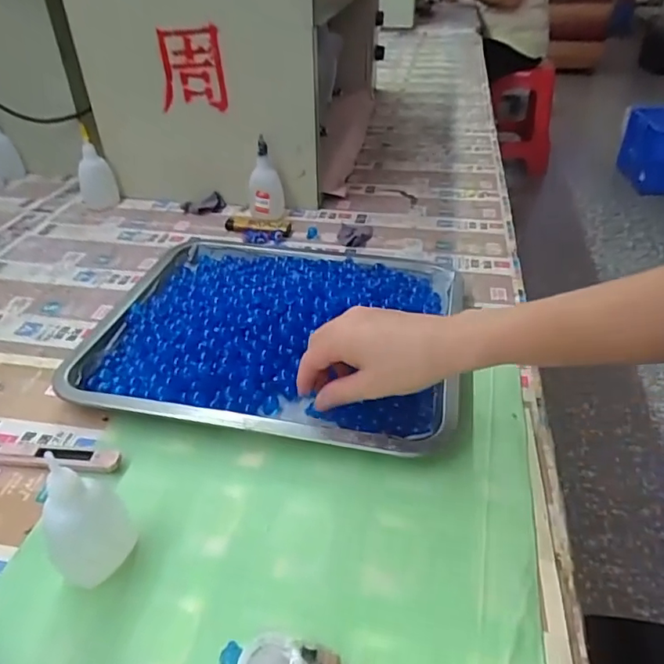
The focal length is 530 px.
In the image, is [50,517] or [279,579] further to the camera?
[279,579]

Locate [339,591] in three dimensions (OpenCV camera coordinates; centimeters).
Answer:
(0.4, 14.6, 29.8)

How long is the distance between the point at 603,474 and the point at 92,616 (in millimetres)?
1256

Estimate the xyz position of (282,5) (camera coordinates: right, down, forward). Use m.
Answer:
(-0.052, -0.345, 0.560)

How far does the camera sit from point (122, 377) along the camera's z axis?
16.85 inches

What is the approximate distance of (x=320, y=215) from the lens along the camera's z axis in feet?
2.305

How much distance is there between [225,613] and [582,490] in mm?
1154

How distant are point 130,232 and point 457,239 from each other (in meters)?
0.408

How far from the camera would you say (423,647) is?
27.3cm

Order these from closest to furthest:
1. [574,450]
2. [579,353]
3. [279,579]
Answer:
[279,579] → [579,353] → [574,450]

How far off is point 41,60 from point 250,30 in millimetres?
364

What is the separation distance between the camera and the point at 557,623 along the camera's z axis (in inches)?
11.12

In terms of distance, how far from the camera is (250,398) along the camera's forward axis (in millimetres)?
407

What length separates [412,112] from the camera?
3.649 ft

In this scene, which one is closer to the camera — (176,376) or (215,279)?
(176,376)

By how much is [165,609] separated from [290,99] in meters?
0.533

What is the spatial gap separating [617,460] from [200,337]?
1.220 m

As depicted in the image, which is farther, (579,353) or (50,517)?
(579,353)

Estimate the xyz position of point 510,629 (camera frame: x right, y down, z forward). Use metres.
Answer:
(0.094, 0.157, 0.280)

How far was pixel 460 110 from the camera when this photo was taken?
1.111 metres

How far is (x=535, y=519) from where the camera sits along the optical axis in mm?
334

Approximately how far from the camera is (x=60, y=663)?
0.884 ft

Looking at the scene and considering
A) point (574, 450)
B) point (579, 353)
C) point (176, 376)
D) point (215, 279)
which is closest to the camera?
point (579, 353)
